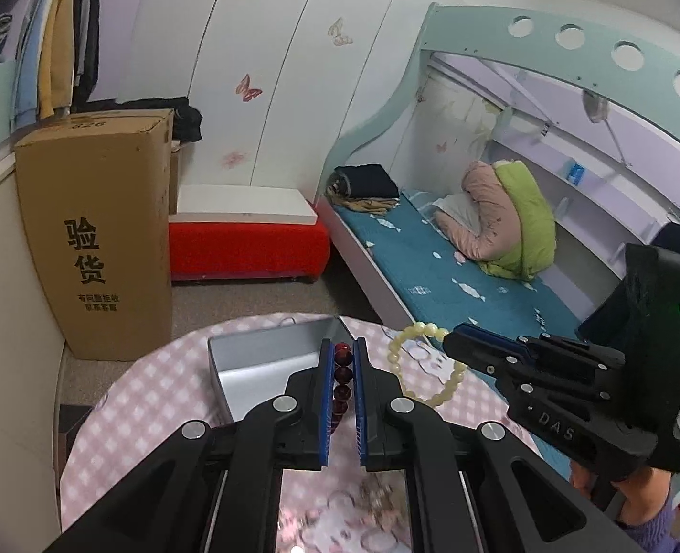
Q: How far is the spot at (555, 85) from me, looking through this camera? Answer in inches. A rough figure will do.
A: 50 inches
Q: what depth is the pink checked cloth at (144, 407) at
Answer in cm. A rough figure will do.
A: 23 centimeters
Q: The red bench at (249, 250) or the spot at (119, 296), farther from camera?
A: the red bench at (249, 250)
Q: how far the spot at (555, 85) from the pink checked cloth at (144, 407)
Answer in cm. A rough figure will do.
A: 240 centimeters
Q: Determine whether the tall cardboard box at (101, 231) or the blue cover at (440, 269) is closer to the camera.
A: the tall cardboard box
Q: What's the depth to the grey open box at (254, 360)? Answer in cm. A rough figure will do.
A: 30 centimeters
